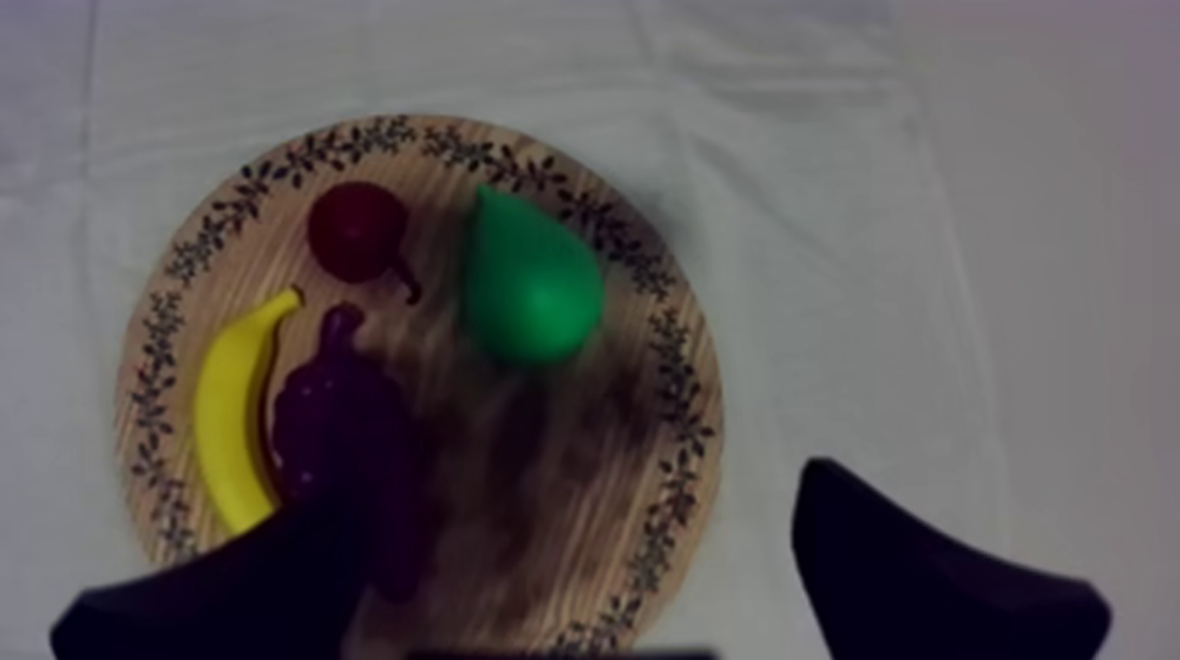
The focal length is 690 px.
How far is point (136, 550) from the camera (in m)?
0.267
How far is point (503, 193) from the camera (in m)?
0.318
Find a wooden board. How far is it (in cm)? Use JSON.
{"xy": [580, 444], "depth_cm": 33.0}
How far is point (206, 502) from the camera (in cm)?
27.6
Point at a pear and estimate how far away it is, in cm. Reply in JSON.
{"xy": [534, 292], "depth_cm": 28.5}
